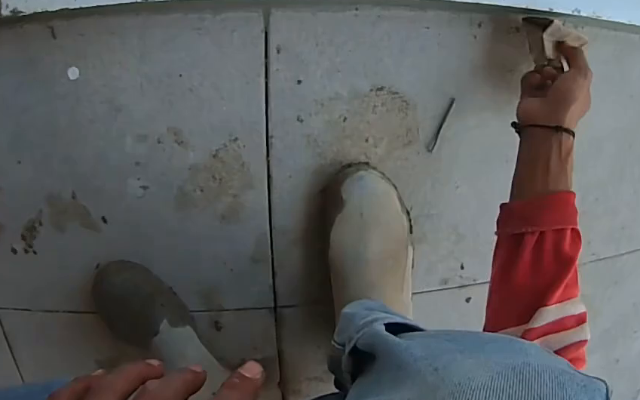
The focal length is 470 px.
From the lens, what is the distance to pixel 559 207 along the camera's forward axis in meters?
0.411

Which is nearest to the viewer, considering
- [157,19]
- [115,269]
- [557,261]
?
[557,261]

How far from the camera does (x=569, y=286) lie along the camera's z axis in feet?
1.281

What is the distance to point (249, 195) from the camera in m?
0.528

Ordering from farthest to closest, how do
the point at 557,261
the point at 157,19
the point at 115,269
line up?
the point at 115,269 > the point at 157,19 > the point at 557,261

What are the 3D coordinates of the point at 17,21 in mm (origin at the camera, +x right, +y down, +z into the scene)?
(-359, -195, 427)

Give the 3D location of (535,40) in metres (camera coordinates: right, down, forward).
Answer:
(0.246, -0.181, 0.468)

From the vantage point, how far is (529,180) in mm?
429

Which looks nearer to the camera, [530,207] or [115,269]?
[530,207]

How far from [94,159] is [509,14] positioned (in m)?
0.526

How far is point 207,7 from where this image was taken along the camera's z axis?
1.478 ft

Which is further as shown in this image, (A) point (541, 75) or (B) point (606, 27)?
(B) point (606, 27)

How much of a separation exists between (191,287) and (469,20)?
46.9 cm

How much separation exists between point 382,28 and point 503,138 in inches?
8.21

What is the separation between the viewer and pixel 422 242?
0.580m

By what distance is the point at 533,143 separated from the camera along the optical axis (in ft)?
1.423

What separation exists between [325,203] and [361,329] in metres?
0.209

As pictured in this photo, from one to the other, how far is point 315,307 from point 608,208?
1.545 feet

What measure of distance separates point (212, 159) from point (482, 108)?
1.076 ft

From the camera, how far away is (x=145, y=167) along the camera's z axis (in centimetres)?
49.9

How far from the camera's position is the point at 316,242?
1.827 feet

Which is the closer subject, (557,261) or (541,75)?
(557,261)

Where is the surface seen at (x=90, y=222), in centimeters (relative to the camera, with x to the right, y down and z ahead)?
(-27.4, 3.1, 50.7)
